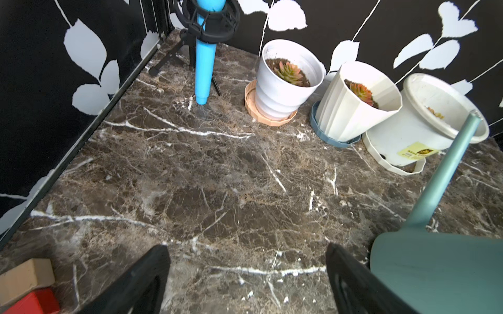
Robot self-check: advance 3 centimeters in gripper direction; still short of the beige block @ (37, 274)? yes
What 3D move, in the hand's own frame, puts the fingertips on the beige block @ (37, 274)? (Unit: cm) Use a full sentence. The TCP reaches the beige block @ (37, 274) after a tool-frame translation of 23.8 centimeters left, 11.8 centimeters down and 5.8 centimeters forward.
